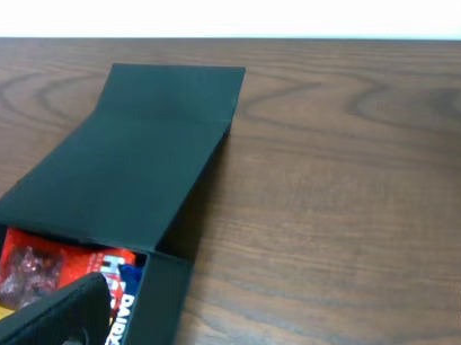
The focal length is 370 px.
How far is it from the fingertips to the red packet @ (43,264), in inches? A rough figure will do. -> 14
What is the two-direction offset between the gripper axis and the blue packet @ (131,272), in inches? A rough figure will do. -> left by 5, down by 6
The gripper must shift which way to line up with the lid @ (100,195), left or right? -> left
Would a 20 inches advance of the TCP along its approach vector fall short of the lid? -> no
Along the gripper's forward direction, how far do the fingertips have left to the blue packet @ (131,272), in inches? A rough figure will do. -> 7
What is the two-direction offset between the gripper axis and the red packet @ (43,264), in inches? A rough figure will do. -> left by 9, down by 6
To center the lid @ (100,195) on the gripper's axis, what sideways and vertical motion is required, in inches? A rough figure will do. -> left by 7, down by 4
